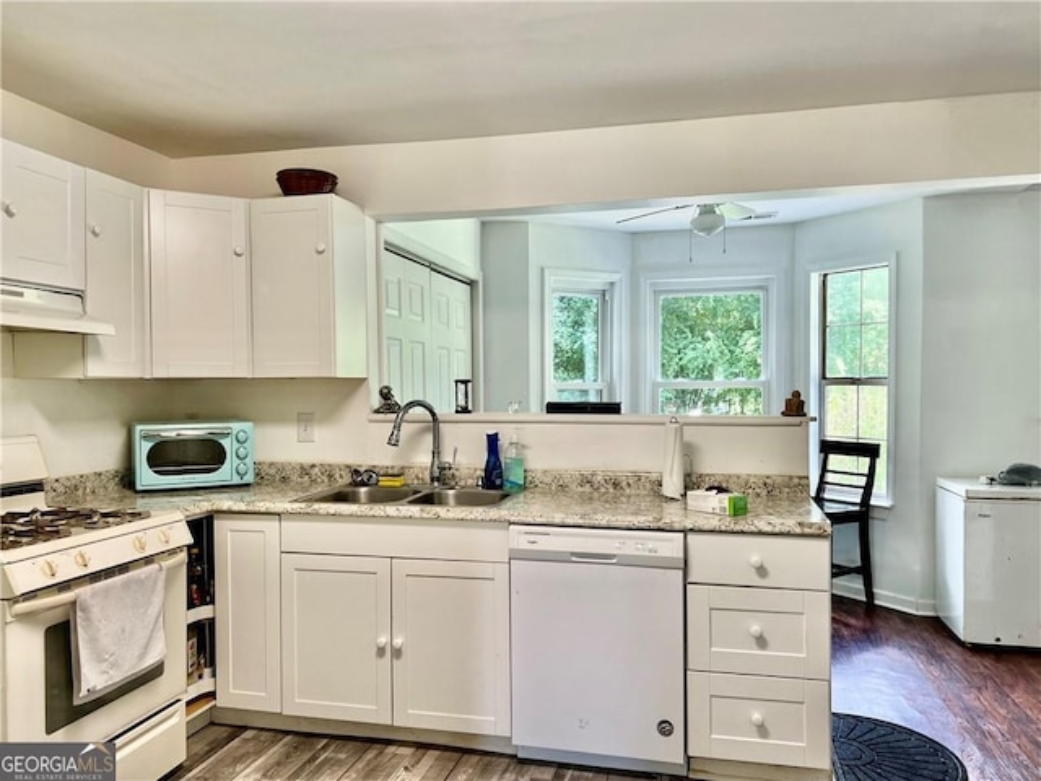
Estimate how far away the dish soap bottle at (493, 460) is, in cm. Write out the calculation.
Edges: (492, 431), (492, 490)
True span ≈ 24.1 cm
Span in the image = 490 - 431 = 59 px
Focal length ≈ 690 px
Depth = focal length * true span / span in the image = 690 * 24.1 / 59 = 281.8 cm
